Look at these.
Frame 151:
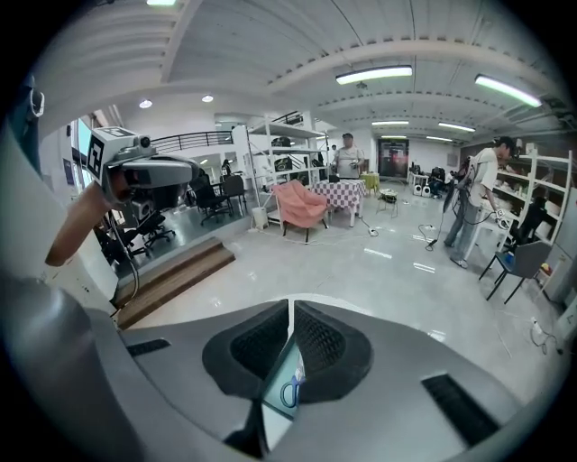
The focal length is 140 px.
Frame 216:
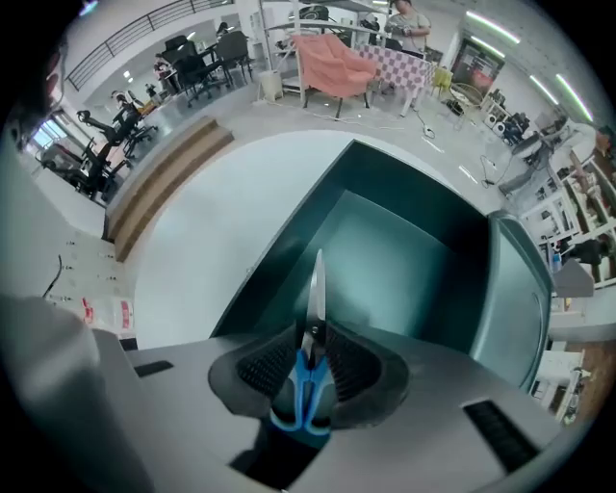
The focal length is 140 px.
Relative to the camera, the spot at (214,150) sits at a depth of 1.78 m.
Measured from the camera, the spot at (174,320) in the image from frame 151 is 1.57 m away.
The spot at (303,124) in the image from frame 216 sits 1.91 m from the camera.
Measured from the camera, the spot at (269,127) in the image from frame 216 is 1.94 m away.
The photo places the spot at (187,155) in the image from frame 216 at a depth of 1.71 m.
